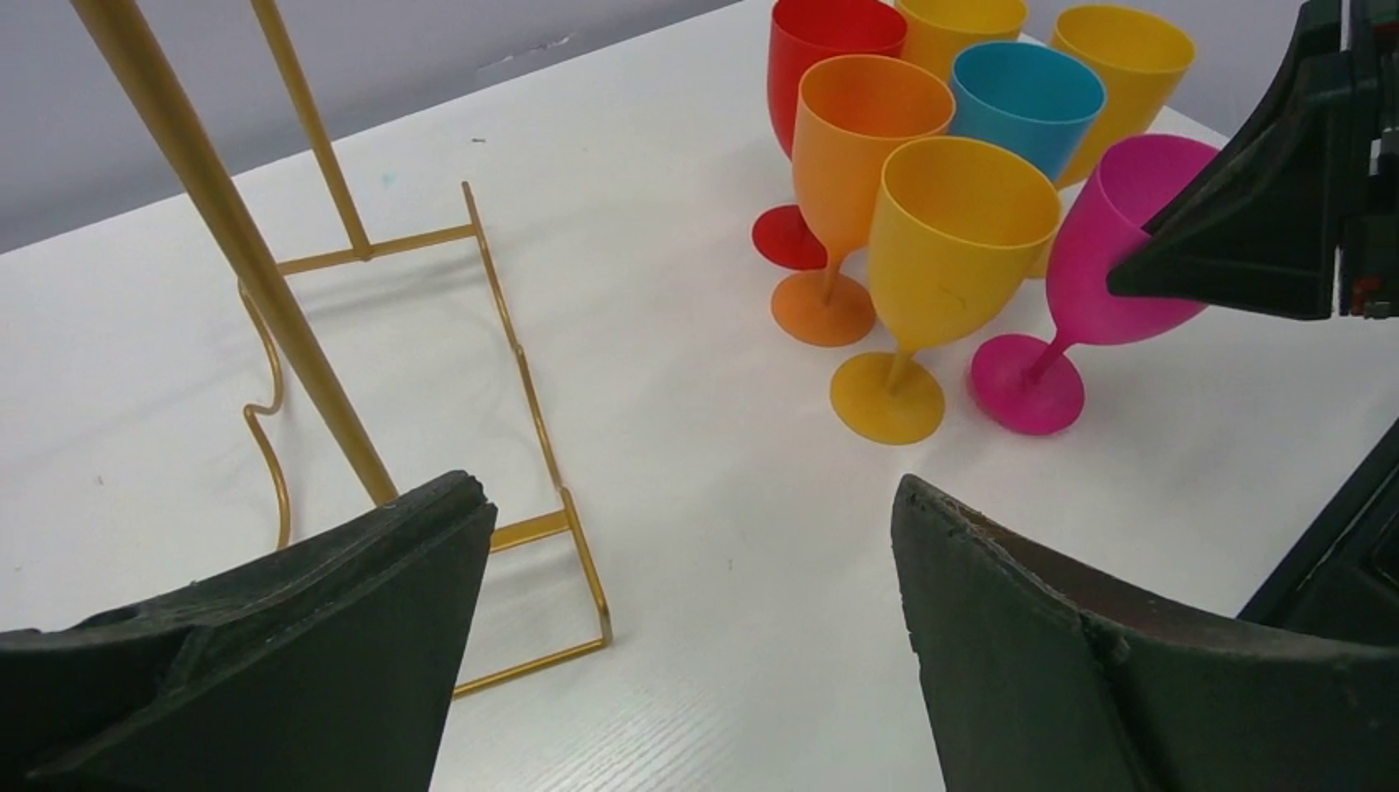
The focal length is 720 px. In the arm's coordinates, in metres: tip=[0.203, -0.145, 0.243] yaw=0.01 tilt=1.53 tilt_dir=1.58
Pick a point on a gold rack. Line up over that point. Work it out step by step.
Gold rack: pixel (240, 248)
Where the gripper would land: (679, 739)
Offset right in the picture ≈ -0.117 m
Offset up in the picture ≈ 0.063 m
Picture right, in the arm's axes = (cos(yaw), sin(yaw)) = (cos(0.01), sin(0.01)) = (1.000, 0.010)
Picture up, in the arm's axes = (-sin(yaw), cos(yaw)) = (-0.010, 1.000)
Move = offset right · picture right + offset up · picture up = -0.117 · (1.000, 0.010) + 0.063 · (-0.010, 1.000) = (-0.118, 0.062) m
New position = tip + move = (0.203, -0.145) + (-0.118, 0.062) = (0.085, -0.083) m
Distance to move = √((-0.118)² + 0.062²) = 0.133 m
Lined up to begin with (within 0.02 m)? 0.133 ≥ 0.02, so no
